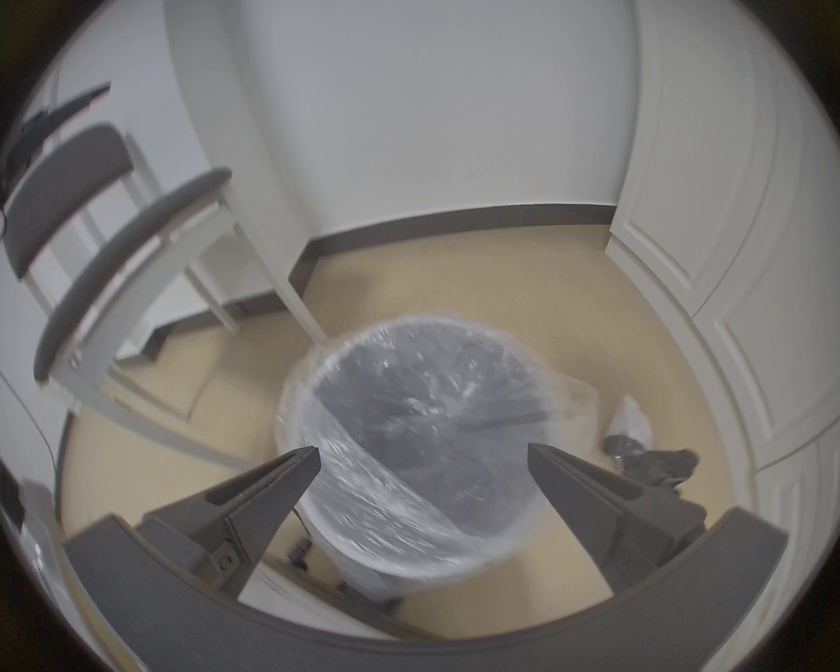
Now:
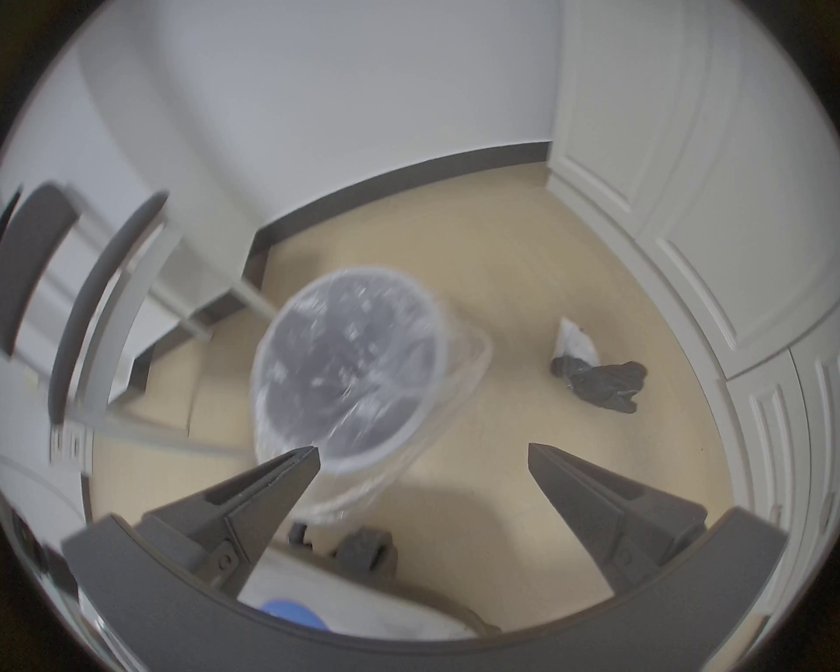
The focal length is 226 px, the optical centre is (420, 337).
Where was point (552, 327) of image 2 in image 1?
[610, 402]
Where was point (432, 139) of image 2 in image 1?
[502, 186]
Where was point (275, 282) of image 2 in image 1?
[318, 294]
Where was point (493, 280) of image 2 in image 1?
[551, 341]
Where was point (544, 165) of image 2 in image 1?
[606, 229]
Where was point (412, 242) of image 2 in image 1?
[470, 285]
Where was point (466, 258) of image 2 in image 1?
[524, 312]
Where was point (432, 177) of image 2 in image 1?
[495, 224]
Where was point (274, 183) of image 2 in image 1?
[340, 196]
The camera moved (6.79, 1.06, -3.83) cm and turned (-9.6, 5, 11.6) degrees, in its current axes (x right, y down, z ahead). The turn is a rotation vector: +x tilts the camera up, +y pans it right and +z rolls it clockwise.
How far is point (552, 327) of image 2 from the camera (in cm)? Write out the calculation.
Same point in image 1: (610, 402)
Lens distortion: too large to triangulate
Estimated depth ≈ 45.1 cm
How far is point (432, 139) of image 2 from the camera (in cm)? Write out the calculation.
Same point in image 1: (502, 186)
Lens distortion: too large to triangulate
Estimated depth ≈ 62.2 cm
